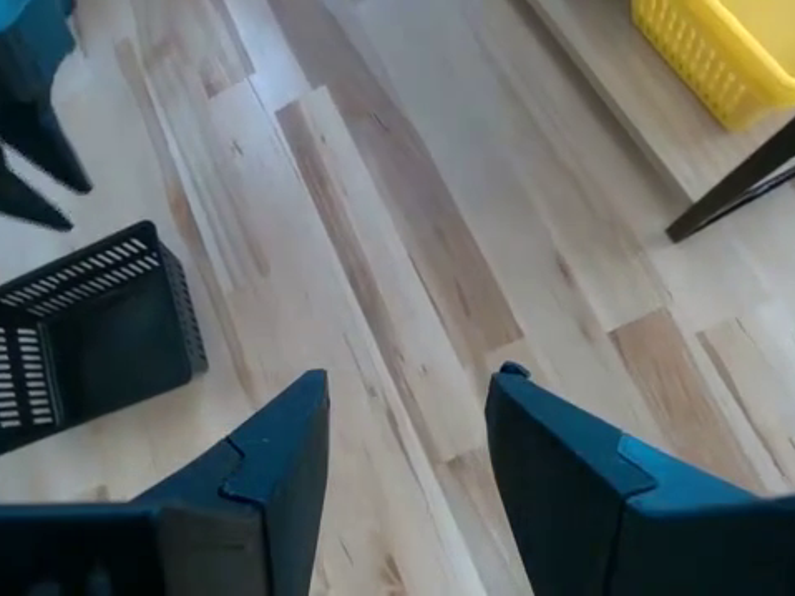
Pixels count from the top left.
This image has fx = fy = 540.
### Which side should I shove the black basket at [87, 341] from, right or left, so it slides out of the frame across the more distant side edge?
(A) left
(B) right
A

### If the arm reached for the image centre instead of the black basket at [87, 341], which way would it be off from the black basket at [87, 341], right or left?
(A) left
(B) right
B

